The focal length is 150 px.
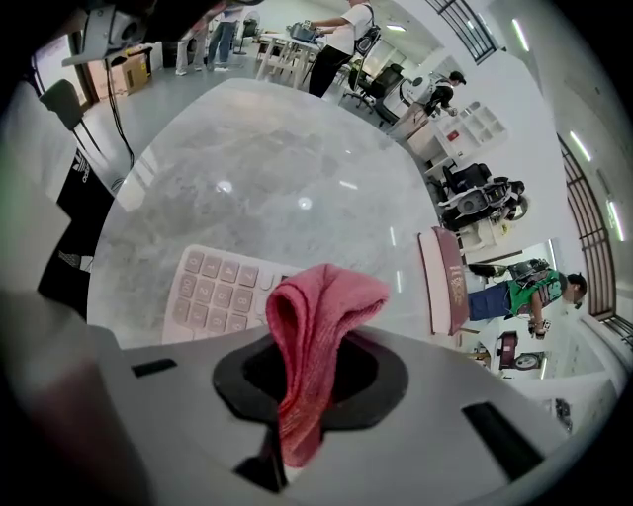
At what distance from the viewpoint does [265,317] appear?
0.116 meters

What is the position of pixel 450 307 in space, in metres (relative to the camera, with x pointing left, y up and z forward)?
(-0.253, -0.115, 0.215)

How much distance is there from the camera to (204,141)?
153mm

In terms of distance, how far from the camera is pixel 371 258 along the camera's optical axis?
0.215 metres

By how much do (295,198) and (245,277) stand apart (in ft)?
0.385

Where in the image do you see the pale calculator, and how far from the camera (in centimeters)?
[213,292], 10.9 centimeters

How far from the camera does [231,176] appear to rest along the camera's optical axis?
15.9 cm

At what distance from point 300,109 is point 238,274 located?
1.175 ft

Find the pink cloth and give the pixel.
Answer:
[322,297]

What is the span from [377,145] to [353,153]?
0.438 feet

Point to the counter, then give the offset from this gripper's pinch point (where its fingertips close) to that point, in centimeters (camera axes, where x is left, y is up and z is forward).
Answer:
(258, 169), offset (7.1, 15.7, 7.1)

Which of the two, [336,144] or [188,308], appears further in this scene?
[336,144]

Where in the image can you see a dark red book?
[445,281]

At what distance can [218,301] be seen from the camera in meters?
0.107

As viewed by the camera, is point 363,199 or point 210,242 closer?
point 210,242

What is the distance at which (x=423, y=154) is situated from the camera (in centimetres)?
251.4

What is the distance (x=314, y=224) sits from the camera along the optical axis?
18.9cm

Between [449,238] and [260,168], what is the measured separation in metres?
0.405

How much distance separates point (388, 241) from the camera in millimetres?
243

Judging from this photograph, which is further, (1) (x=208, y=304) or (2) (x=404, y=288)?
(2) (x=404, y=288)

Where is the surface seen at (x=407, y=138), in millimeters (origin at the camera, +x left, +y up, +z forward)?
(-1987, 2385, 2536)
